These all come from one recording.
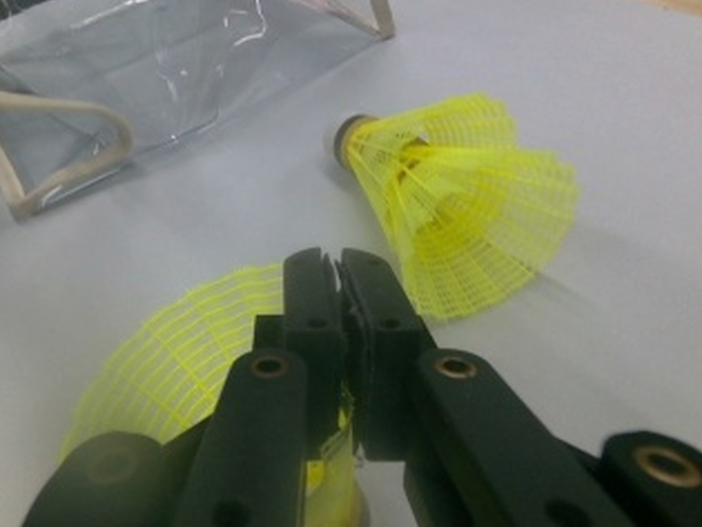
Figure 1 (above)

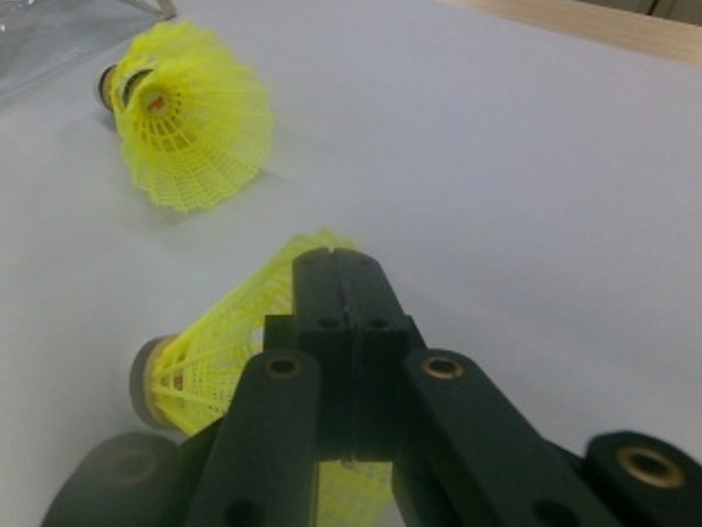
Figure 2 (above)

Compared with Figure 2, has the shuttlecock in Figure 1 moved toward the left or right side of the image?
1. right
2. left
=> 1.
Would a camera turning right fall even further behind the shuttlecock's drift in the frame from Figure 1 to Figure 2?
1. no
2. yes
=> 2.
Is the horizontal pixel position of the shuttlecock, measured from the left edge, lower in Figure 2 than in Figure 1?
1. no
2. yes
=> 2.
